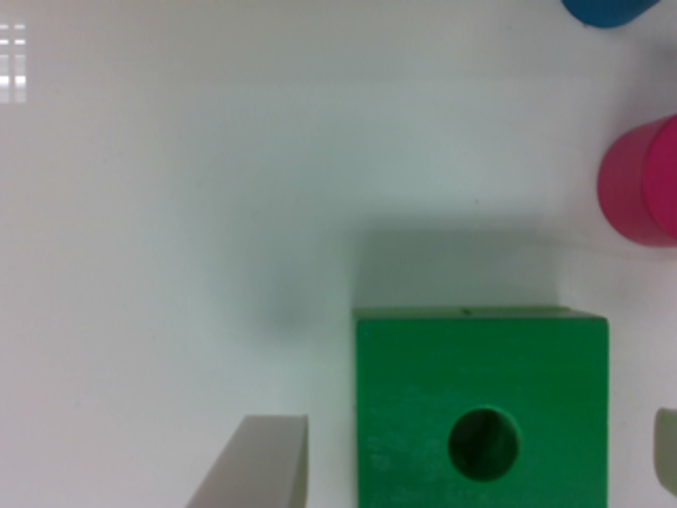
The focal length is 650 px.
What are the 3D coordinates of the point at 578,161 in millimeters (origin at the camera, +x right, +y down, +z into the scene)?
(67, -25, 183)

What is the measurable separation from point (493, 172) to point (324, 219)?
4.9cm

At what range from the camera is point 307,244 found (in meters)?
0.182

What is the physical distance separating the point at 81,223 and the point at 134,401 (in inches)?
2.02

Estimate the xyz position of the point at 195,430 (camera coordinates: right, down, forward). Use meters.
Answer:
(-0.040, 0.050, 0.183)

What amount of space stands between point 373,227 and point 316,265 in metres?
0.019

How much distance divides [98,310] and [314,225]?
0.064 m

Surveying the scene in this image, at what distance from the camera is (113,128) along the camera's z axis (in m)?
0.178

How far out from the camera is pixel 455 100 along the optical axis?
181mm

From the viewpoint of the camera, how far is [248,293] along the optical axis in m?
0.182

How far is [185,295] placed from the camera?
18.1 cm

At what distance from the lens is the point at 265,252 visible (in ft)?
0.594

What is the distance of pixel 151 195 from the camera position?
179 millimetres

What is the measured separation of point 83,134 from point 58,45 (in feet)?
0.080

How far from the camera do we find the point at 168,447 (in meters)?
0.183

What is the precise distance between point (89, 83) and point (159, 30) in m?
0.024

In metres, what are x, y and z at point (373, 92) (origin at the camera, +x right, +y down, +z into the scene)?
(0.009, -0.045, 0.180)

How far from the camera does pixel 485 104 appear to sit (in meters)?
0.181
